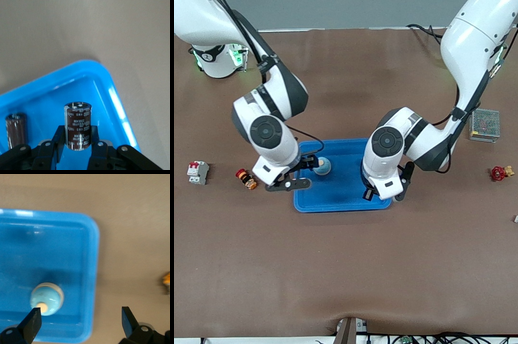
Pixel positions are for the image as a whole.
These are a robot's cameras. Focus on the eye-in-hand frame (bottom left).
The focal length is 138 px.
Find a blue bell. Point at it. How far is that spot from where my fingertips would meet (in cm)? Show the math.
Where the fingertips would meet: pixel (81, 309), depth ~ 16.4 cm
Blue bell: pixel (46, 298), depth ~ 25.4 cm
Forward = object depth - fingertip depth = 25.4 - 16.4 = 9.0 cm
Right of the fingertips ~ -7.1 cm
Down from the fingertips ~ 1.3 cm
Total distance = sqrt(forward**2 + right**2 + down**2) = sqrt(9.0**2 + (-7.1)**2 + 1.3**2) = 11.5 cm
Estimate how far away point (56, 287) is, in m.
0.276
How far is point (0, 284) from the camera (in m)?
0.286
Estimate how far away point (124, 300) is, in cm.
29.4
